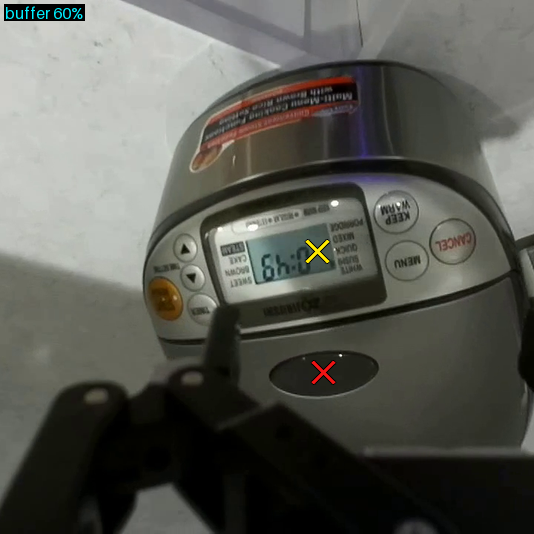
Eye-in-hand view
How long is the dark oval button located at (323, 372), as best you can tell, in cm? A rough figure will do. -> It's about 6 centimetres long.
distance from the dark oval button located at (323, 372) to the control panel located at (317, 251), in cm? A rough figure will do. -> I get 7 centimetres.
